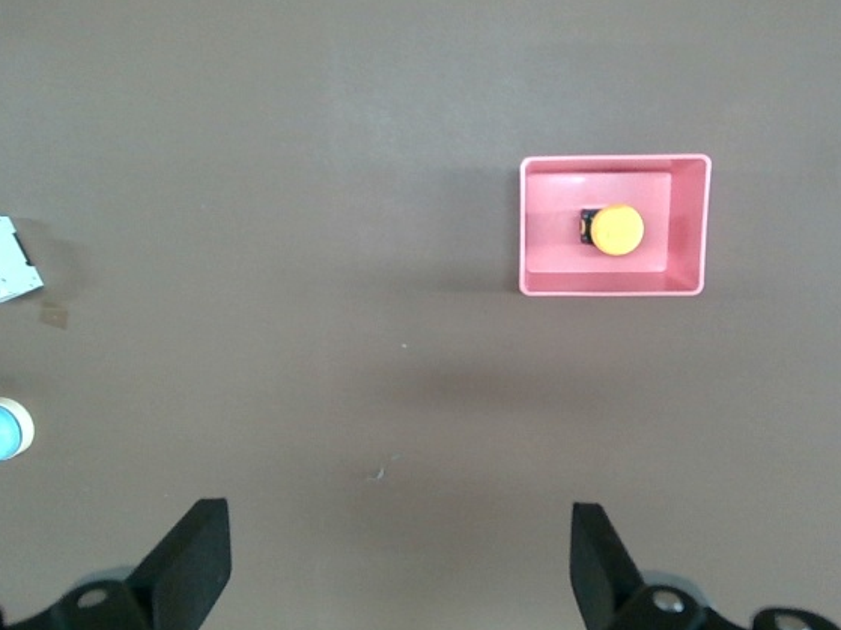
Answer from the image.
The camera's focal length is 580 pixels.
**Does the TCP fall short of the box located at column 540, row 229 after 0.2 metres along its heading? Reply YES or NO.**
YES

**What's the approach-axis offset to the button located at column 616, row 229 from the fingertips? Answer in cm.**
28.9

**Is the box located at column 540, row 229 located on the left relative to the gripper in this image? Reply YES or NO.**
NO

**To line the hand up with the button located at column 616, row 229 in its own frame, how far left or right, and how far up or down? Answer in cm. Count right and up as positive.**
[14.4, 8.5]

